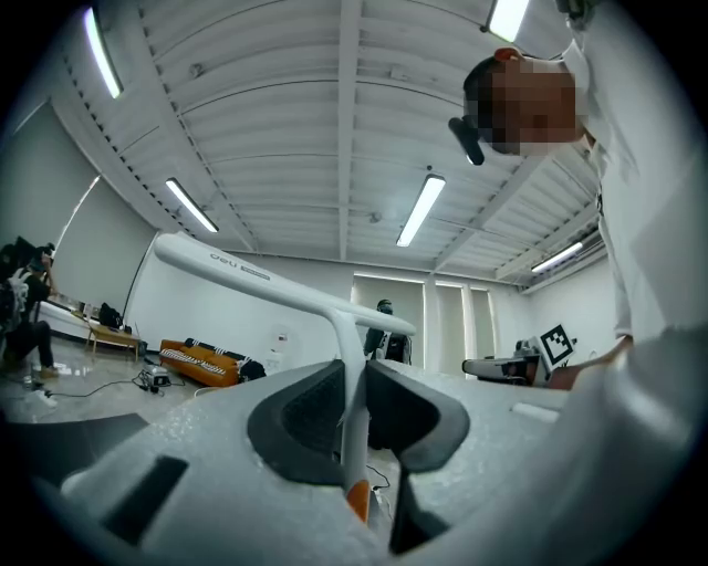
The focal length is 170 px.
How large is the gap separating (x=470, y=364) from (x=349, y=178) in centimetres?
199.1

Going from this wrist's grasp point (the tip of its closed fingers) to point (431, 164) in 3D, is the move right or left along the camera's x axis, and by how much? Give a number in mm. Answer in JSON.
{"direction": "right", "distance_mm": 834}

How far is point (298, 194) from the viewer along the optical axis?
82.22 inches

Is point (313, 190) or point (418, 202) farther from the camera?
point (313, 190)

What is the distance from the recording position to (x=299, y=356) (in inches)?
108.54

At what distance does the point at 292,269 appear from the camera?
3.411 metres

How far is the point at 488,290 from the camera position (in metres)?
3.711

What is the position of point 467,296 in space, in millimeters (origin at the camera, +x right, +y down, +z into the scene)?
(2715, 432, 3563)

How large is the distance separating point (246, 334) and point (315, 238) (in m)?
2.310

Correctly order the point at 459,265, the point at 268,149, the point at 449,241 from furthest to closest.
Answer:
the point at 459,265 > the point at 449,241 > the point at 268,149

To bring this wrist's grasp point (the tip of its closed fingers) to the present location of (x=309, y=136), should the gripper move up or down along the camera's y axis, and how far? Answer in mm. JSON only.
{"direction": "up", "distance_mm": 1490}

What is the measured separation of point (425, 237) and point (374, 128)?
194.3cm

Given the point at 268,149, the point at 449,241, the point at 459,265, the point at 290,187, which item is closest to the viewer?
the point at 268,149

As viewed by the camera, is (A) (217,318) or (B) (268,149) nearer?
(B) (268,149)

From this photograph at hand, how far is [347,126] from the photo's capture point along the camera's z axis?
3.867 feet

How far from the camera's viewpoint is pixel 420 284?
3678mm

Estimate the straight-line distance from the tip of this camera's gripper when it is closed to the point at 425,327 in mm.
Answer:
3675

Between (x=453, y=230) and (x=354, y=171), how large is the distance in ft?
6.011

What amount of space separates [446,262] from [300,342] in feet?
10.420

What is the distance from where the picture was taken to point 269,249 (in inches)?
130.44

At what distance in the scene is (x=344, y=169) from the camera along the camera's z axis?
1.571 meters

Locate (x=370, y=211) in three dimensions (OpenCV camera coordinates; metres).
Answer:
(0.225, -0.970, 2.300)

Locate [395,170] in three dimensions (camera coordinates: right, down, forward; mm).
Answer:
(463, -1223, 1665)

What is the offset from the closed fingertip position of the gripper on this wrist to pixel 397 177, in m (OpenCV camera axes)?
(0.496, -1.238, 1.630)

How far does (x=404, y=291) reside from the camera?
3569 millimetres

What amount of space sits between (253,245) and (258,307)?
4.253ft
